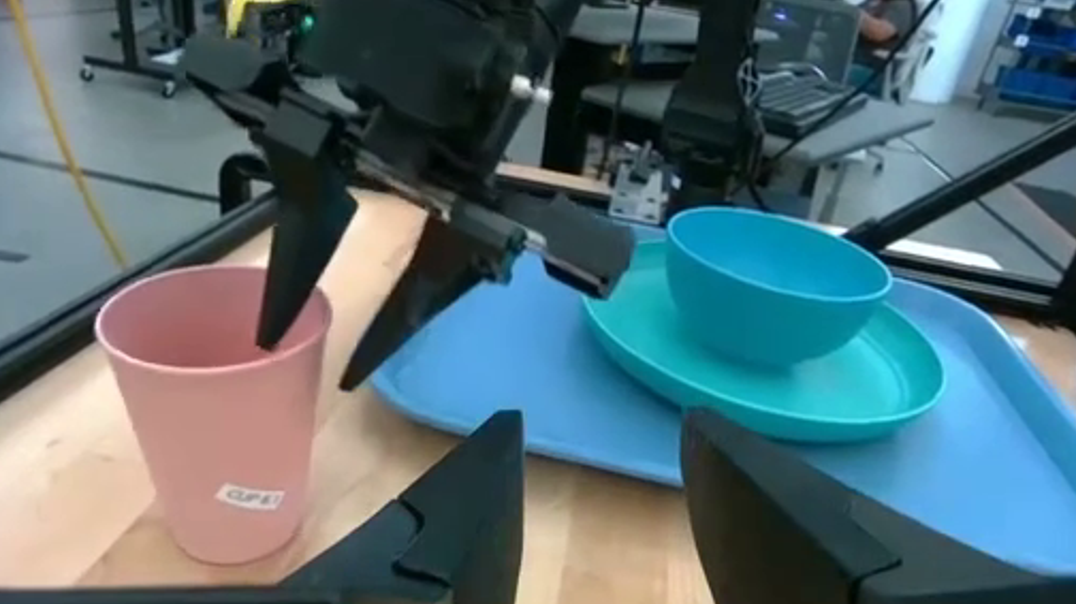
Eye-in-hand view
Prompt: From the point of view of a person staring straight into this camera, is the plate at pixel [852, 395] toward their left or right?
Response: left

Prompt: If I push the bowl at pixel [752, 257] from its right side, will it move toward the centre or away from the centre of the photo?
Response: toward the centre

